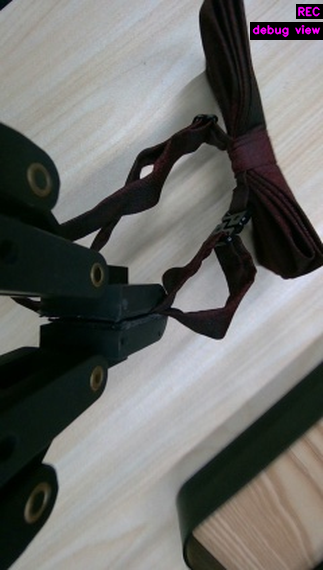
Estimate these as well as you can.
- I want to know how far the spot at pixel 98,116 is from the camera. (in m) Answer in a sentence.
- From the lens, the spot at pixel 98,116 is about 0.149 m away.
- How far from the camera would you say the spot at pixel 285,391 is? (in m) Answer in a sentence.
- The distance between the camera and the spot at pixel 285,391 comes out to 0.180 m.
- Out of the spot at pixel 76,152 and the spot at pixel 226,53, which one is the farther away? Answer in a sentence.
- Between the spot at pixel 76,152 and the spot at pixel 226,53, the one lying at greater depth is the spot at pixel 76,152.
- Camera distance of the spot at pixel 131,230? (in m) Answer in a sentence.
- The camera sees the spot at pixel 131,230 at a depth of 0.158 m.
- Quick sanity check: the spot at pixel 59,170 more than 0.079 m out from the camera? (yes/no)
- yes
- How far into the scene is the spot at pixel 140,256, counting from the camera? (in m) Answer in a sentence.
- The distance between the lens and the spot at pixel 140,256 is 0.160 m.
